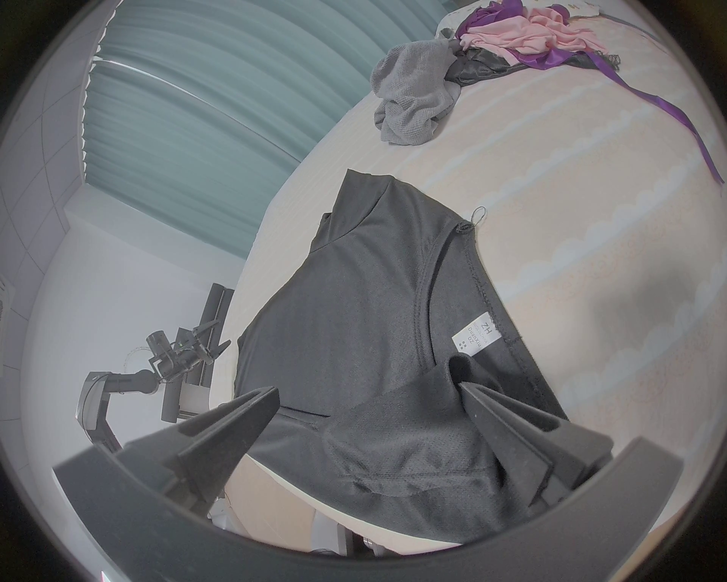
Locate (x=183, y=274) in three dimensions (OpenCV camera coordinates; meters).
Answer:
(-2.031, -0.184, 1.734)

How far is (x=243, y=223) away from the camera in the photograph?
1.992 meters

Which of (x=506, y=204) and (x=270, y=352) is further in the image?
(x=270, y=352)

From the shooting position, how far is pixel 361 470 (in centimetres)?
12.0

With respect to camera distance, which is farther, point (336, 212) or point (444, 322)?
point (336, 212)

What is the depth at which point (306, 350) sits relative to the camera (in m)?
0.249

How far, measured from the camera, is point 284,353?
292 mm

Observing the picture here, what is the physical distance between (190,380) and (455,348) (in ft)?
7.939

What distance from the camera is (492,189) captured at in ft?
0.475

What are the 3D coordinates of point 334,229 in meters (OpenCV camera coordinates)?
(-0.044, -0.096, 0.298)

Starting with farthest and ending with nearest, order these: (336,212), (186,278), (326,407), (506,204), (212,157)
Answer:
(186,278) > (212,157) > (336,212) > (326,407) > (506,204)

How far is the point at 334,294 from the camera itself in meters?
0.246

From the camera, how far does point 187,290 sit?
1.791 meters

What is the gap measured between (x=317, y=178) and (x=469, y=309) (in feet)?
2.090

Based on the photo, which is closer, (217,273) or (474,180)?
(474,180)

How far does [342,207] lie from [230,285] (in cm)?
242.7

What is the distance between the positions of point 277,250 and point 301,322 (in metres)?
0.392

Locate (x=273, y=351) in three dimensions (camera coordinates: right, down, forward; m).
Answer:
(-0.162, 0.108, 0.327)

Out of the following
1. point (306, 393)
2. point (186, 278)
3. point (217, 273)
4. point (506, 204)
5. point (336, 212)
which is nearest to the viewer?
point (506, 204)

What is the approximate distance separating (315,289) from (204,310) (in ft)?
7.459

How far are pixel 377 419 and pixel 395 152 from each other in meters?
0.361

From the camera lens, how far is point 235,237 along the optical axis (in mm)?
2174

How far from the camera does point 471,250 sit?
139mm
